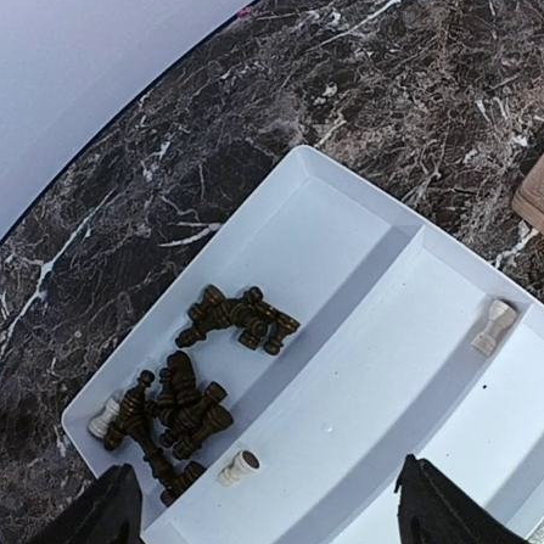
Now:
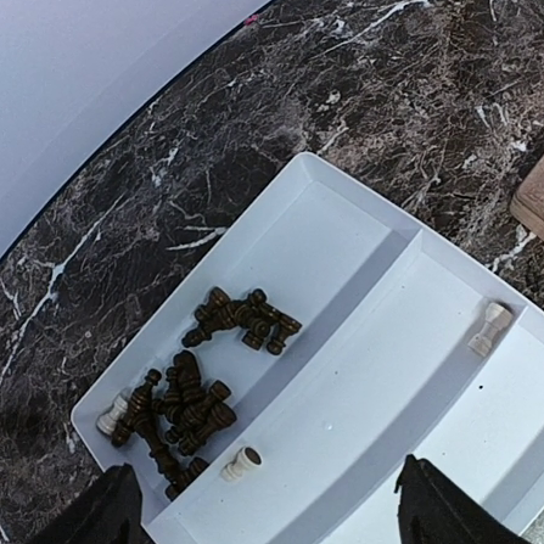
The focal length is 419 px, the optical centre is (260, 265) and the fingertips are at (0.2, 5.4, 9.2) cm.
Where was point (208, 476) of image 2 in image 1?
[205, 481]
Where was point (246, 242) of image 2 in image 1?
[241, 239]
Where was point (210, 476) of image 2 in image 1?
[206, 481]
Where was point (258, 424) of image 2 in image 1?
[256, 426]
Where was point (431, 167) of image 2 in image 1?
[431, 161]
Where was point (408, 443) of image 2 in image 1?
[411, 445]
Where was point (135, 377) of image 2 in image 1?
[127, 379]
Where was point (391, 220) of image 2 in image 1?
[391, 216]
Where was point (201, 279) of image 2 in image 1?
[195, 277]
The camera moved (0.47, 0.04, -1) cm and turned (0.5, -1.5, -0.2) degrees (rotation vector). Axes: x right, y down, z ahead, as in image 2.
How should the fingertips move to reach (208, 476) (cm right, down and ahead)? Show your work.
Match in image 1: (205, 481)
Lens distortion: too large to triangulate
Depth ≈ 24.7 cm
Right of the camera ≈ -3.3 cm
Down from the camera ≈ 13.7 cm
Offset = (right, down, depth) − fingertips = (-3.3, 13.7, 24.7) − (0.2, 5.4, 9.2) = (-3.5, 8.3, 15.5) cm
Would the fingertips close on that exact spot? no
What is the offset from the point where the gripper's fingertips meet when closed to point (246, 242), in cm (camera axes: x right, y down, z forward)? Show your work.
Match in image 1: (241, 239)
Lens distortion: small
Without the rotation = (241, 239) rotated by (-0.5, 1.5, 0.2) degrees = (252, 243)
Parallax in x = 252 − 246 = 6 px, too small to triangulate
Depth ≈ 30.6 cm
Right of the camera = (x − centre x) × depth / focal length = (246 − 260) × 30.6 / 419 = -1.0 cm
Down from the camera = (y − centre y) × depth / focal length = (242 − 265) × 30.6 / 419 = -1.7 cm
Offset = (right, down, depth) − fingertips = (-1.0, -1.7, 30.6) − (0.2, 5.4, 9.2) = (-1.2, -7.1, 21.4) cm
Would the fingertips close on that exact spot? no
